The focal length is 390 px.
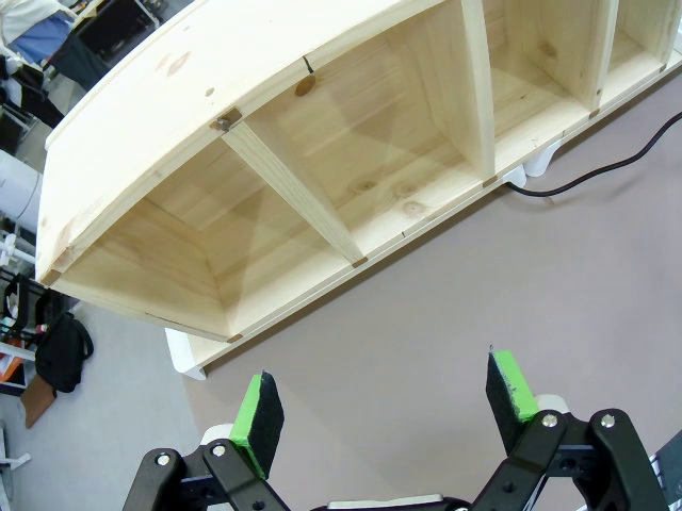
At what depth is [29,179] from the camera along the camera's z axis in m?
1.37

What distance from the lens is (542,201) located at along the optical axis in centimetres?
46.2

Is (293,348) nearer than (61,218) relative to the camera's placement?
No

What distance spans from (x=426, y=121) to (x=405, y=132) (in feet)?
0.11

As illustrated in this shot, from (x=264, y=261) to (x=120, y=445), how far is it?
1850 millimetres

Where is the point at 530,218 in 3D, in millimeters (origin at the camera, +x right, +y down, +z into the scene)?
(248, -55, 461)

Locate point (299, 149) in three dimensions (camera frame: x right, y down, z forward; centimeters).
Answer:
(-5.5, -15.2, 51.1)

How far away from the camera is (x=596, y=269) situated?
407 millimetres

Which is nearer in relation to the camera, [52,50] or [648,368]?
[648,368]

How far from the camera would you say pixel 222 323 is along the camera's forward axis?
0.48m

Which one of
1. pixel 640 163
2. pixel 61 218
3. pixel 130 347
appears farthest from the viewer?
pixel 130 347

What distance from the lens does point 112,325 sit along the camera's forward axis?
6.358 ft

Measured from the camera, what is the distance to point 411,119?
1.631ft

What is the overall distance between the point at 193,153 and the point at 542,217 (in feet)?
1.39

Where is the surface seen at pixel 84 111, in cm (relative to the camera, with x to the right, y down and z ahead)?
(-26.3, -15.4, 31.5)

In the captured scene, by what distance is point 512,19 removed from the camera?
0.43m

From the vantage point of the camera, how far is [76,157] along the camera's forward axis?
0.29 m

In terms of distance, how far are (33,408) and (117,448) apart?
118.6cm

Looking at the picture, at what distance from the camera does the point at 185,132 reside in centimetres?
22.6

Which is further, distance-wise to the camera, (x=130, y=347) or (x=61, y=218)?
(x=130, y=347)

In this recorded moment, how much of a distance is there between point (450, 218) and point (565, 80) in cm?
25.5

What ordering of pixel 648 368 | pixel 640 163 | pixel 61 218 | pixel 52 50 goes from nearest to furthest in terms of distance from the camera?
pixel 61 218 < pixel 648 368 < pixel 640 163 < pixel 52 50

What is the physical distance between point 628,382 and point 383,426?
0.31 metres
